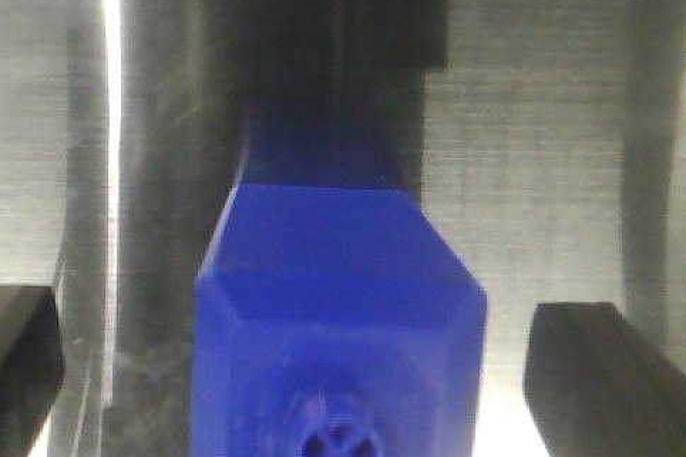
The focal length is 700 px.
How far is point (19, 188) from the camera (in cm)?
17.3
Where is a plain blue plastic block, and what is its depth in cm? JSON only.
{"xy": [340, 318], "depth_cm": 10.2}
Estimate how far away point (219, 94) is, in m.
0.169
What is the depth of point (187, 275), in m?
0.177
